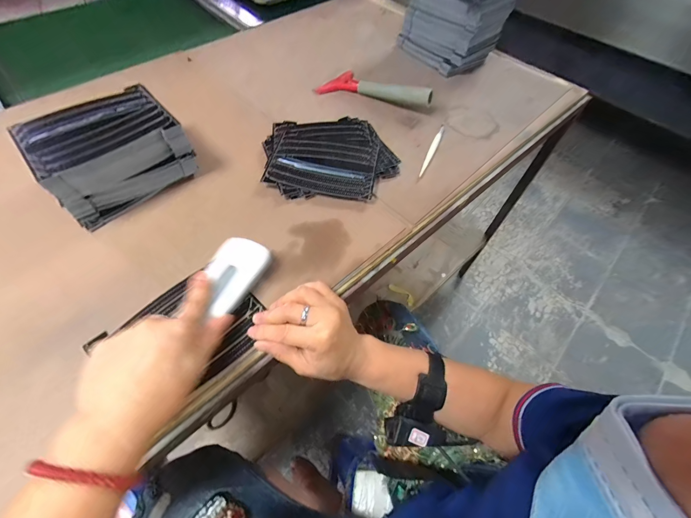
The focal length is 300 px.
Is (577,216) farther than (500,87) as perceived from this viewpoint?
Yes

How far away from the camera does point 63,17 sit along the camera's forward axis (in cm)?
70.3

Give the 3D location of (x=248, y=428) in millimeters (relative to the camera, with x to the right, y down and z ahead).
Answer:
(-228, 397, 711)

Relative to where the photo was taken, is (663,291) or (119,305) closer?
(119,305)

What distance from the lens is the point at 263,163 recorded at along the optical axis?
1.485 feet

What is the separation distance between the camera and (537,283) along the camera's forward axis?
1.178m

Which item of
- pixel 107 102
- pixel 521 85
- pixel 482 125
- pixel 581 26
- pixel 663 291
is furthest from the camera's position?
pixel 663 291

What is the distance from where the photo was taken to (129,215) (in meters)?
0.402

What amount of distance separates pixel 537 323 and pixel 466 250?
425 mm

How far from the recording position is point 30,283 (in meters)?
0.343

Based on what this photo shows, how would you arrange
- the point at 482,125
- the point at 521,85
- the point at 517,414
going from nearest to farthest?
the point at 517,414
the point at 482,125
the point at 521,85

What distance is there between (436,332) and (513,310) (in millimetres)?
318

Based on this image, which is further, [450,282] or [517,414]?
[450,282]

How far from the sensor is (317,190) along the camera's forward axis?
0.431 metres

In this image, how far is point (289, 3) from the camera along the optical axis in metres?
0.833

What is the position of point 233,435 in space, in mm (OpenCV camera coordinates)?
(-260, 408, 702)

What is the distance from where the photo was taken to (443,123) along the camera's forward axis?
0.538m

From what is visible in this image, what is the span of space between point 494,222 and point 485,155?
0.493 meters

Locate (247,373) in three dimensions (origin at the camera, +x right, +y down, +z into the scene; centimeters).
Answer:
(-10.3, 12.1, 32.0)

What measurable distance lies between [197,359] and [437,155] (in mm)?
438

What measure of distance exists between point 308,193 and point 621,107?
126.7 cm

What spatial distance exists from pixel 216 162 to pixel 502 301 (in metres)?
1.104

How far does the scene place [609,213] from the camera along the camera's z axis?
1286 millimetres
